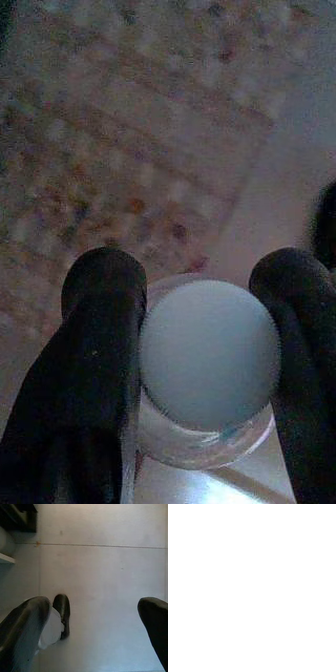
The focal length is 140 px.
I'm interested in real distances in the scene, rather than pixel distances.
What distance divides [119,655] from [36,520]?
28.22 inches

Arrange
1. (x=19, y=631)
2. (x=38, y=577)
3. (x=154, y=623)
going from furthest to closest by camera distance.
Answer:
(x=38, y=577), (x=154, y=623), (x=19, y=631)

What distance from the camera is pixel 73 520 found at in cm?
61.3

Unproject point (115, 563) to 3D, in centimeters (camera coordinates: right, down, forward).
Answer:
(14.4, -10.9, 63.8)

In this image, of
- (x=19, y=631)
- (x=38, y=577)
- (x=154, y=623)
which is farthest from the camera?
(x=38, y=577)

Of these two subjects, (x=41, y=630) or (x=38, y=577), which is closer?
(x=41, y=630)

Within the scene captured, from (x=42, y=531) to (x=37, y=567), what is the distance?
161 mm

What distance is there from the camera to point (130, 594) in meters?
0.65

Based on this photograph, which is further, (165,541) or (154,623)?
(165,541)

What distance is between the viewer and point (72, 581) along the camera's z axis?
63.3 centimetres

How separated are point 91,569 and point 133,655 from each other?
1.525 ft

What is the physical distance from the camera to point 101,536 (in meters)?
0.62

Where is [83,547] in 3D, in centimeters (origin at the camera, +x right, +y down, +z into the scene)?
(-0.3, -17.8, 62.5)

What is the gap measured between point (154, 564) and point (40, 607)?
0.68 metres

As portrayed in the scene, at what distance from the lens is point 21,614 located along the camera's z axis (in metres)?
0.07

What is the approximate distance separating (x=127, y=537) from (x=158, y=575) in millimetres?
230

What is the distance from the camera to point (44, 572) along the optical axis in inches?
24.56

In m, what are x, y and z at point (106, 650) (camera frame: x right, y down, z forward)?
(0.104, 0.298, 0.666)

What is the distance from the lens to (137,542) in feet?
2.09

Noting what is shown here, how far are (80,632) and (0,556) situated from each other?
45.3 cm

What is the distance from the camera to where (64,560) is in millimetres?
625

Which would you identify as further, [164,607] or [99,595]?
[99,595]

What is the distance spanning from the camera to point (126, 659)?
67.7 cm
